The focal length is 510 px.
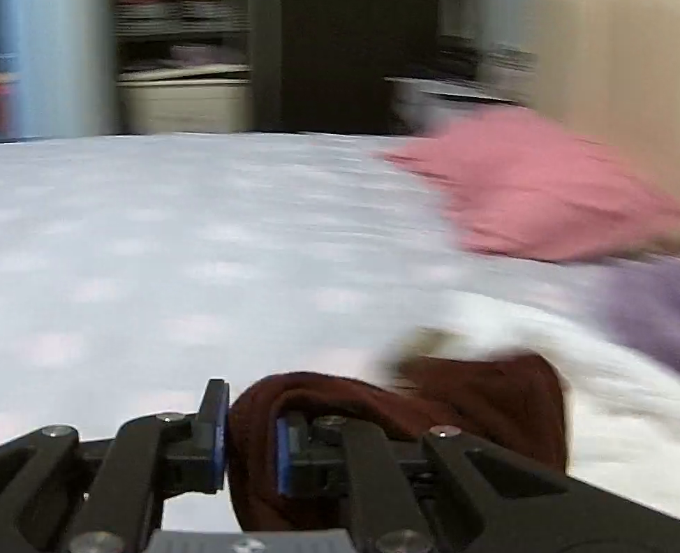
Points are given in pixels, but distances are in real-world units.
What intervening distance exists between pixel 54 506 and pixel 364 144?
150.0 cm

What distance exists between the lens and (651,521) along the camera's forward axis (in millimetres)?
60

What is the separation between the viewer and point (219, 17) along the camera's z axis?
239.0 cm

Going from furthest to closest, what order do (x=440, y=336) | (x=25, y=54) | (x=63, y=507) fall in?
(x=25, y=54) > (x=440, y=336) > (x=63, y=507)

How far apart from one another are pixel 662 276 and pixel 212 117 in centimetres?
232.9

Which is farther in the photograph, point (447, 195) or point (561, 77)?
point (561, 77)

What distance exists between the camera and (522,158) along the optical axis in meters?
0.937

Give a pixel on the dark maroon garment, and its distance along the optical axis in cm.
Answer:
(484, 406), 36.9 cm

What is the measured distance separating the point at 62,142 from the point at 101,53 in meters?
1.087

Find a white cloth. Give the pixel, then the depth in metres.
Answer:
[646, 427], 0.354 metres

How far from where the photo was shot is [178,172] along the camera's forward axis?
1161 millimetres

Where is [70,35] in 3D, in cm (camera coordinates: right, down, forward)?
(-128.9, -120.9, 213.1)

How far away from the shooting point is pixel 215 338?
59.0 centimetres

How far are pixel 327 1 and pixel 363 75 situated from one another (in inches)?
15.76

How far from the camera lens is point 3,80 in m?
3.181

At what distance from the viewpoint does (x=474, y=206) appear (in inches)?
36.81

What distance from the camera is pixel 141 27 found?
236.2cm

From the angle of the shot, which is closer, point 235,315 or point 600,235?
point 235,315

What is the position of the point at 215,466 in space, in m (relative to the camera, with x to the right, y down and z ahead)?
(-0.022, 0.035, 0.089)
